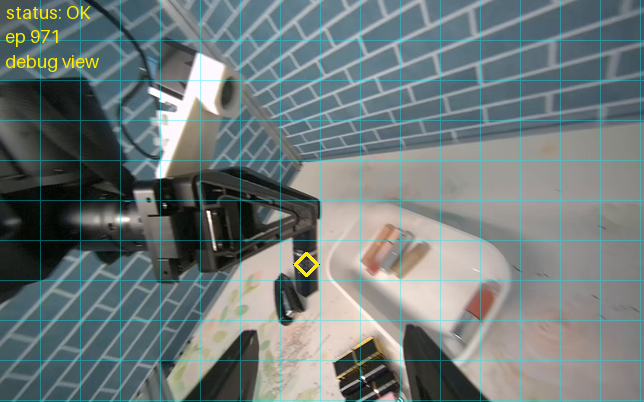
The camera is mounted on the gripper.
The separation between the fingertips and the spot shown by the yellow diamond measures 0.096 m.
